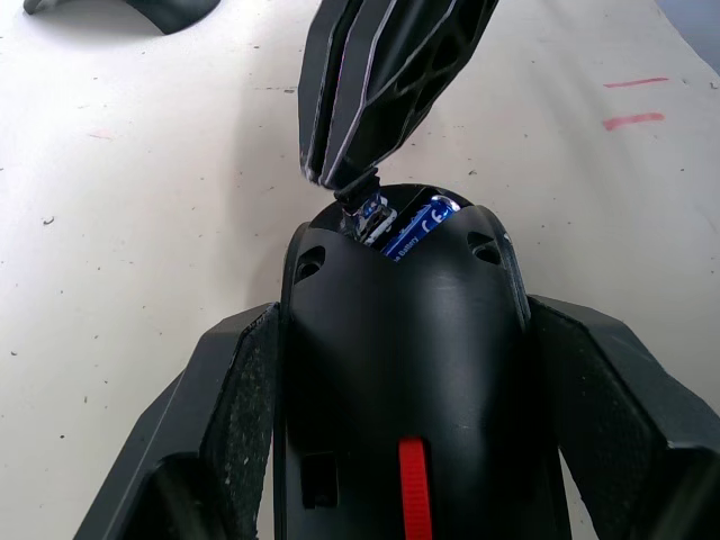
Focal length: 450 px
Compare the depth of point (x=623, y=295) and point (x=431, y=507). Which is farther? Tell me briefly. Point (x=623, y=295) is further.
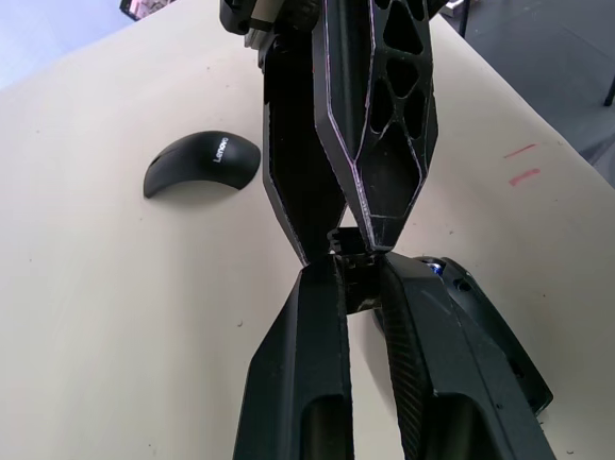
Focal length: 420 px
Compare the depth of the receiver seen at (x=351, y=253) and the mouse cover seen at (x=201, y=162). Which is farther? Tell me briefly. The mouse cover is further.
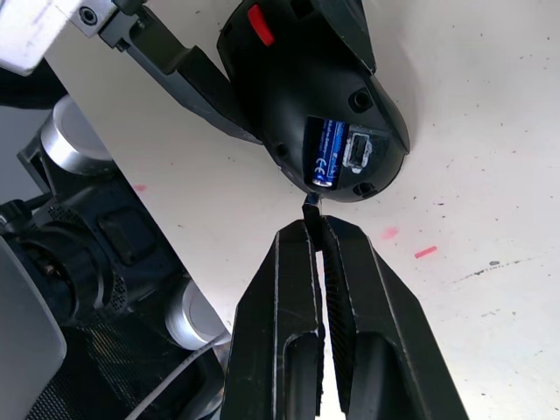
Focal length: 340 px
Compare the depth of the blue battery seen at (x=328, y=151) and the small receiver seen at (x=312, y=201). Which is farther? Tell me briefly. The blue battery is further.
